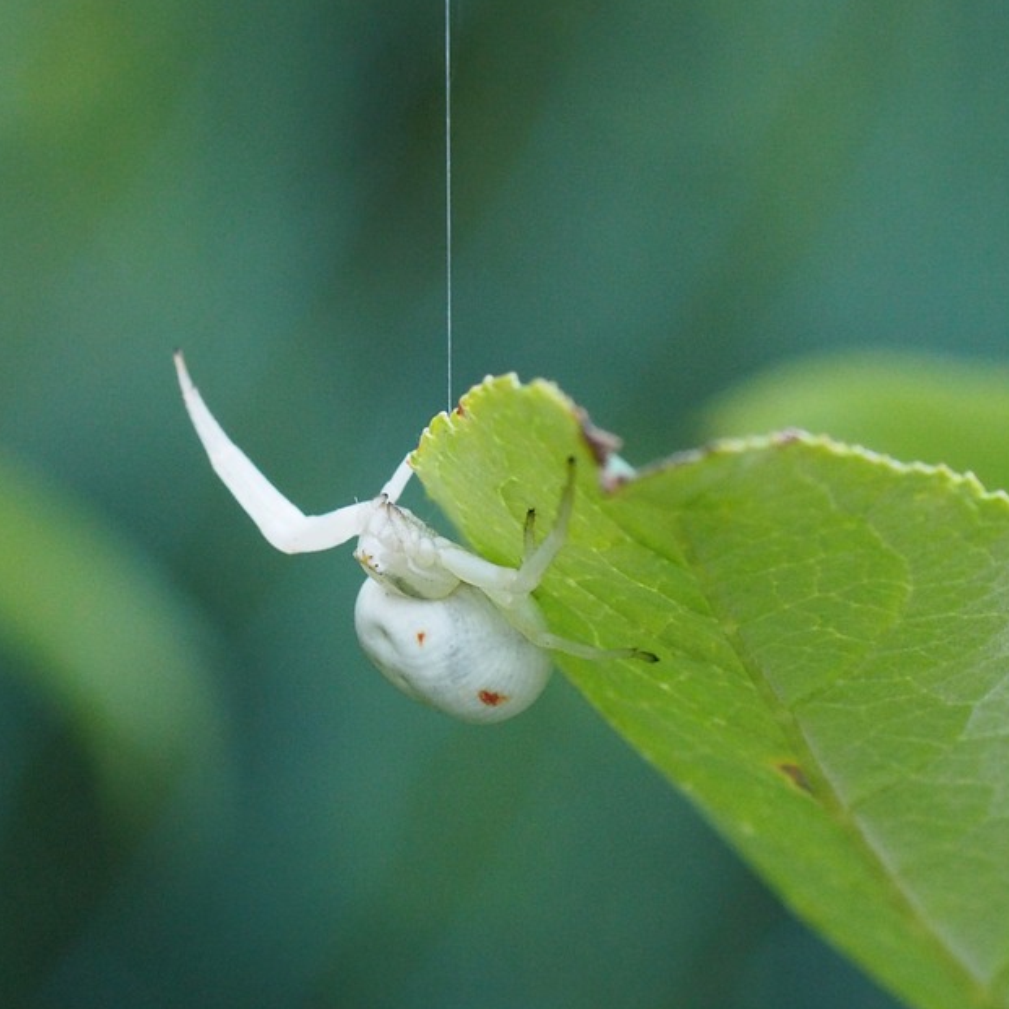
more remote of the crab spider at x=420, y=584 and the surface at x=824, y=647:
crab spider at x=420, y=584
more remote of the surface at x=852, y=569 and the surface at x=468, y=666:
surface at x=468, y=666
the surface at x=468, y=666 → the crab spider at x=420, y=584 length (centimetres):
0.4
range to the surface at x=848, y=796 (centimetres):
8.3
Euclidean distance the surface at x=852, y=569 to the surface at x=824, y=647 (centimetres):
0.3
